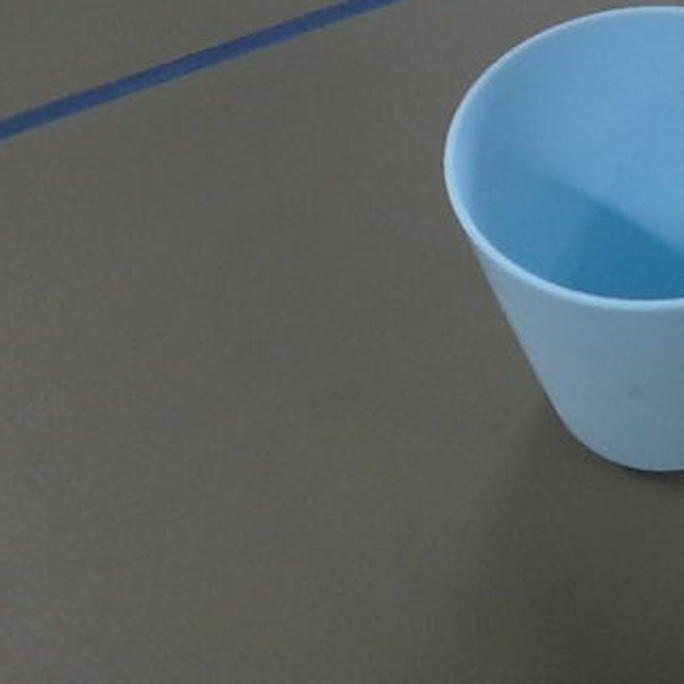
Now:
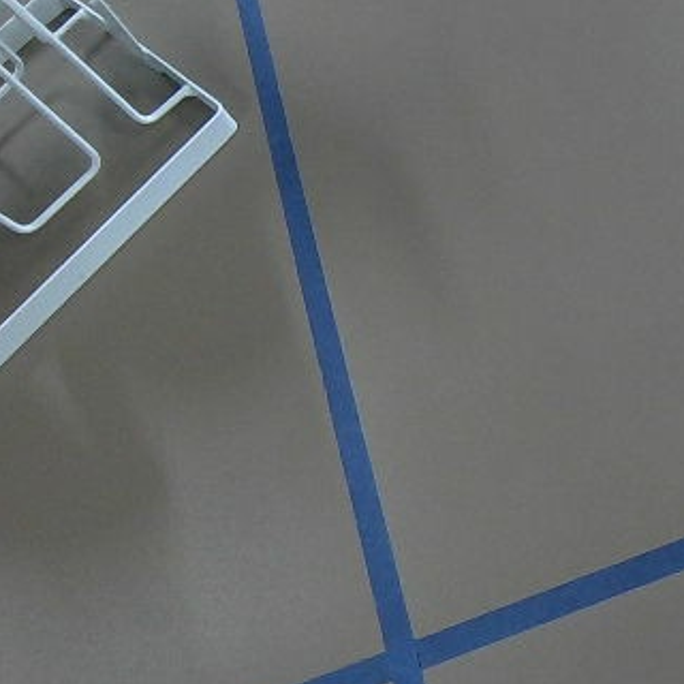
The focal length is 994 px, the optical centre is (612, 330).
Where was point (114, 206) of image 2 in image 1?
out of view
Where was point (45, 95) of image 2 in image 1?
out of view
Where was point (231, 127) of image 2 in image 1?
out of view
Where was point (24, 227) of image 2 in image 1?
out of view
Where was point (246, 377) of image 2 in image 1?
out of view
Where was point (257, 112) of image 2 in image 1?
out of view
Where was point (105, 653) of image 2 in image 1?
out of view
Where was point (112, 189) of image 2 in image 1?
out of view
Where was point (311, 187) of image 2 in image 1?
out of view
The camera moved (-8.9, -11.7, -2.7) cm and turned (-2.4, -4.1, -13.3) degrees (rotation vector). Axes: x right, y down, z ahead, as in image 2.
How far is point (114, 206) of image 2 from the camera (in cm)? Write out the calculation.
Same point in image 1: out of view, so can't triangulate
Depth: about 41.7 cm
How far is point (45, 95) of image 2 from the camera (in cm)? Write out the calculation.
Same point in image 1: out of view, so can't triangulate
Depth: about 44.7 cm
